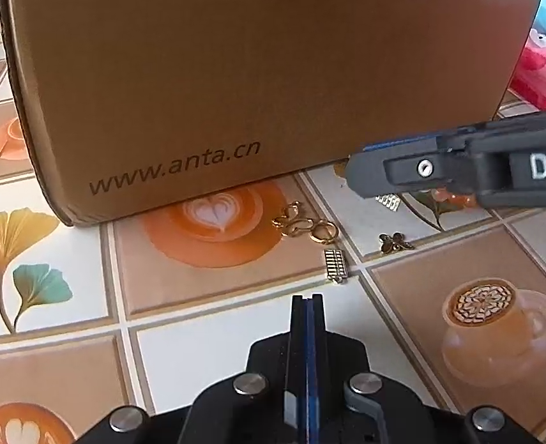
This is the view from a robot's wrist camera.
| the small gold barred charm at pixel column 336, row 266 distance to camera | 16 cm. |
| lens-to-patterned tablecloth at pixel column 49, row 380 distance | 11 cm. |
| camera range to the spot at column 433, row 352 | 13 cm. |
